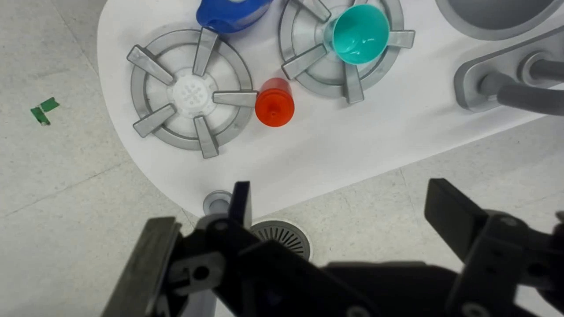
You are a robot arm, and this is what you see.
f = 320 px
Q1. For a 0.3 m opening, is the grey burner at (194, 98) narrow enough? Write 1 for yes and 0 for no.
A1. 1

